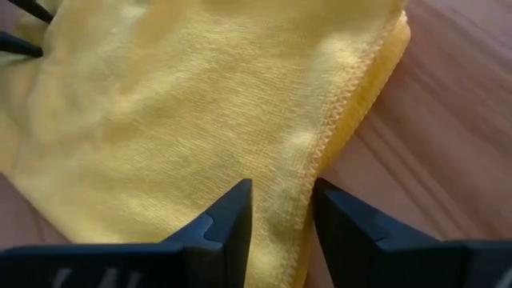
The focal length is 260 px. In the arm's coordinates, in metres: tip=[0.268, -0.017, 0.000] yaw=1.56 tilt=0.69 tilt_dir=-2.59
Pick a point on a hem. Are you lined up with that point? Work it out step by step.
Hem: pixel (307, 189)
Going straight down, the gripper lands at: (287, 189)
Gap right in the image ≈ 0.009 m
Gap up in the image ≈ 0.000 m
Image right, in the arm's axes = (cos(yaw), sin(yaw)) = (cos(1.56), sin(1.56)) = (0.011, 1.000)
Image up, in the arm's axes = (-sin(yaw), cos(yaw)) = (-1.000, 0.011)
Move = gap right · image right + gap up · image up = 0.009 · (0.011, 1.000) + 0.000 · (-1.000, 0.011) = (0.000, 0.009) m
New position = tip + move = (0.268, -0.017) + (0.000, 0.009) = (0.268, -0.008) m
Length of the move = √(0.000² + 0.009²) = 0.009 m
Lined up (within 0.02 m)? 0.009 < 0.02, so yes
